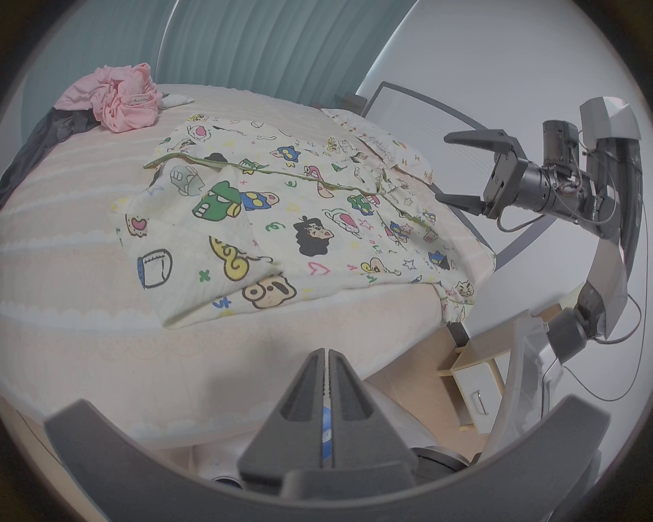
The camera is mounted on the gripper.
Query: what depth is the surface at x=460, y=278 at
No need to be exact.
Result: Its depth is about 29 centimetres.
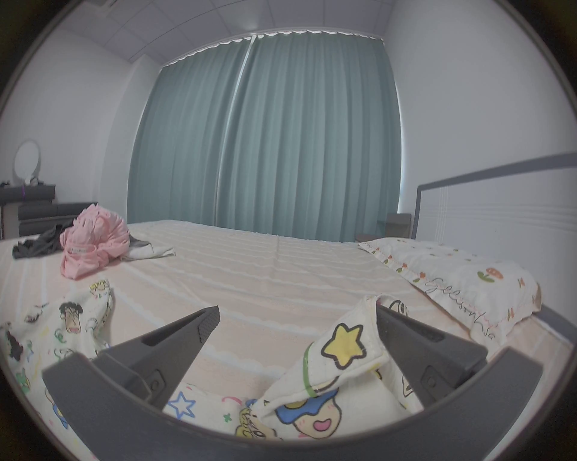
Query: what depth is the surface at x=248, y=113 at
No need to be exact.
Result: Its depth is about 127 centimetres.
